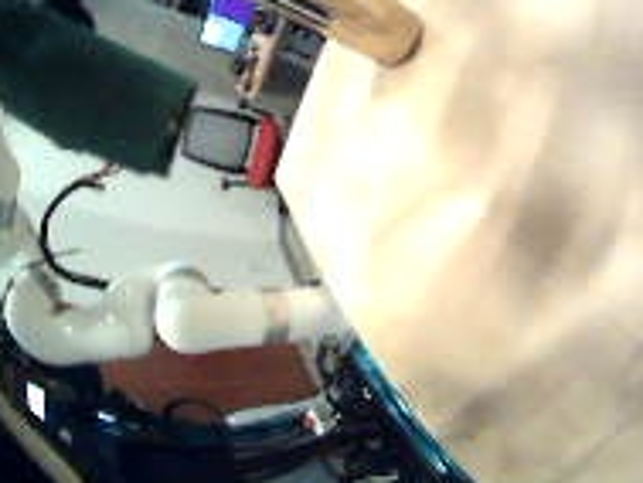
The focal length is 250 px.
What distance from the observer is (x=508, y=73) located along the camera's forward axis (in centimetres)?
17.3

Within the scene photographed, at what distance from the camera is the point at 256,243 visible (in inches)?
86.17

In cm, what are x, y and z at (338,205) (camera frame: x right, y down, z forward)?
(2.9, -6.1, 45.2)

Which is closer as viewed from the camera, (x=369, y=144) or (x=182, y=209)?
(x=369, y=144)

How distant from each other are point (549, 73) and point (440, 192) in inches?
6.81

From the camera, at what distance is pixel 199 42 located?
1663 mm

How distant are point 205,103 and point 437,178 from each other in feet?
7.99

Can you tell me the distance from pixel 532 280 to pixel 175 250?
2.03m

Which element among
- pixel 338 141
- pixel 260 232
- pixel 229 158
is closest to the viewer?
pixel 338 141

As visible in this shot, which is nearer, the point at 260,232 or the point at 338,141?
the point at 338,141

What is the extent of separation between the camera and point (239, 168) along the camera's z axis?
1955 millimetres

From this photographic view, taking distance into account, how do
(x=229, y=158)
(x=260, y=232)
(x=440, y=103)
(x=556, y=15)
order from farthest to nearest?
(x=260, y=232)
(x=229, y=158)
(x=440, y=103)
(x=556, y=15)

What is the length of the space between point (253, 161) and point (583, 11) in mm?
1938

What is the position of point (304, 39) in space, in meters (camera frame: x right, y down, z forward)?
(-0.226, -1.710, 1.759)

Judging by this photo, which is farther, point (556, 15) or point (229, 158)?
point (229, 158)

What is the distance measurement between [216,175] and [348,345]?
201.3 centimetres

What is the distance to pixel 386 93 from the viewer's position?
1.108 ft

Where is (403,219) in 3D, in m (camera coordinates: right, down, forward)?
(0.103, -0.025, 0.320)

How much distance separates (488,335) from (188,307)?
14.69 inches

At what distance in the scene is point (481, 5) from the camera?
0.17 metres

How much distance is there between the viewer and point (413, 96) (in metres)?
0.29

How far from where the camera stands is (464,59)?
214 mm

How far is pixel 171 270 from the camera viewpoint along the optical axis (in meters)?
0.44
